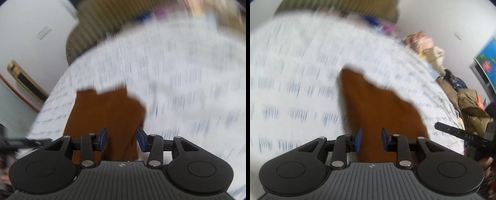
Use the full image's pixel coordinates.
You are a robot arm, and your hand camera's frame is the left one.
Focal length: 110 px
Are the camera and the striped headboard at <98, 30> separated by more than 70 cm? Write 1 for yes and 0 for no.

1

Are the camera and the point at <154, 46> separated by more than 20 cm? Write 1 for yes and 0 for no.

1

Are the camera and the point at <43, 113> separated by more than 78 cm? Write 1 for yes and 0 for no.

0

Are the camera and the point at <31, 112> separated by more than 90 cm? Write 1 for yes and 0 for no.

1

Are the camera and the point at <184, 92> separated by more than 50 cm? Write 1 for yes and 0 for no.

0

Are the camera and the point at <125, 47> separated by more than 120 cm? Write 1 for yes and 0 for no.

0

